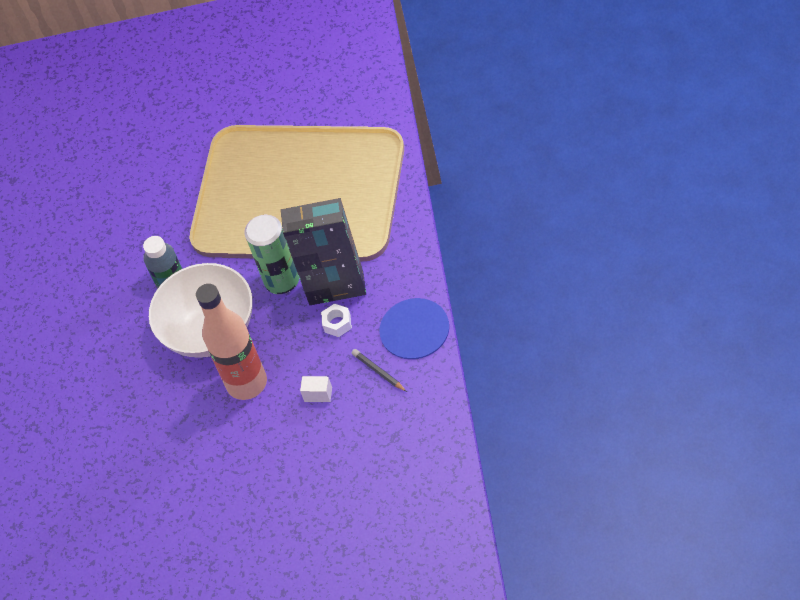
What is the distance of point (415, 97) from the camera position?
326.0 centimetres

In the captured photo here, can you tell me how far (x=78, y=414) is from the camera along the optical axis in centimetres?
259.3

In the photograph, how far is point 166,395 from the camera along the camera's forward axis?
2.587 metres

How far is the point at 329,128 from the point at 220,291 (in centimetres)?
32.5

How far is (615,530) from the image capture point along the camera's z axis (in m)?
3.036

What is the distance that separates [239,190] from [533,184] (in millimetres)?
845

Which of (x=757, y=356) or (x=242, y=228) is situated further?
(x=757, y=356)

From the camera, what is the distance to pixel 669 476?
3.074 m

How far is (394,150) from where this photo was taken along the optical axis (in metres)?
2.758

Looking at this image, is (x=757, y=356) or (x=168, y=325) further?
(x=757, y=356)

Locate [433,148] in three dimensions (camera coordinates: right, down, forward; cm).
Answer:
(6.2, -28.1, 338.8)

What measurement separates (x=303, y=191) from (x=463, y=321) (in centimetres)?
65.1

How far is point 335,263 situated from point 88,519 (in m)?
0.490

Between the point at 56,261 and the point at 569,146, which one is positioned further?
the point at 569,146

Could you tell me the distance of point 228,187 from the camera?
2769 millimetres

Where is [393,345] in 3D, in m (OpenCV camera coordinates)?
(-0.009, 0.064, 2.569)

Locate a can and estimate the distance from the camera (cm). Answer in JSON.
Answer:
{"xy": [271, 254], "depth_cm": 256.2}

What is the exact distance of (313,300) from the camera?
262.2 cm

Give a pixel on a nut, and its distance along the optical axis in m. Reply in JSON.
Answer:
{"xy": [333, 314], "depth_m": 2.607}
